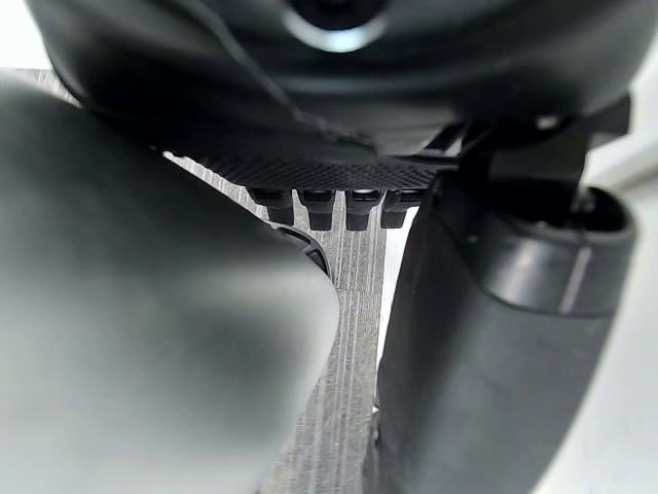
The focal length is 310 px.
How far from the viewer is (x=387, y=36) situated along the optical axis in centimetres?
3.9

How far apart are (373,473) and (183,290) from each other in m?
0.064

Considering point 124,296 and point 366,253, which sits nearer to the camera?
point 124,296

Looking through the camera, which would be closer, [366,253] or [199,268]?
[199,268]

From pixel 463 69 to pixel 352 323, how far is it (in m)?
0.586

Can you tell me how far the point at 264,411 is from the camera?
0.077 meters

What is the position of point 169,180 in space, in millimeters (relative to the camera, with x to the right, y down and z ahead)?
(-43, -21, 75)

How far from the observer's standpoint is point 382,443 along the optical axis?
2.82 inches

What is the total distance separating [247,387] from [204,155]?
0.054m

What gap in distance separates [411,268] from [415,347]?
16 millimetres

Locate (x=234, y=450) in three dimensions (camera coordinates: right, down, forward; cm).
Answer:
(-2.5, 4.2, 7.0)

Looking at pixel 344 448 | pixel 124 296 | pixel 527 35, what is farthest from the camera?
pixel 344 448

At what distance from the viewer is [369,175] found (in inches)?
2.89

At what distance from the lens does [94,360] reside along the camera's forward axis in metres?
0.055

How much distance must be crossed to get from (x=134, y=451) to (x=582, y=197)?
0.092 meters

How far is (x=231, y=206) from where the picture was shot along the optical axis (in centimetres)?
9.1

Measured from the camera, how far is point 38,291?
5.2 centimetres

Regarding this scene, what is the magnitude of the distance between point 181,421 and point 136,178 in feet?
0.176

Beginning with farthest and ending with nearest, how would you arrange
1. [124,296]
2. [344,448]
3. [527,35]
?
[344,448], [124,296], [527,35]

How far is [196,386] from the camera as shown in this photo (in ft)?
0.211

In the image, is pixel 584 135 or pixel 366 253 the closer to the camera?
pixel 584 135

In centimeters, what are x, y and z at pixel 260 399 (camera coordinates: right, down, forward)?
(-2.0, 3.3, 7.6)

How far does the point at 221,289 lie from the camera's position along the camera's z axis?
74mm
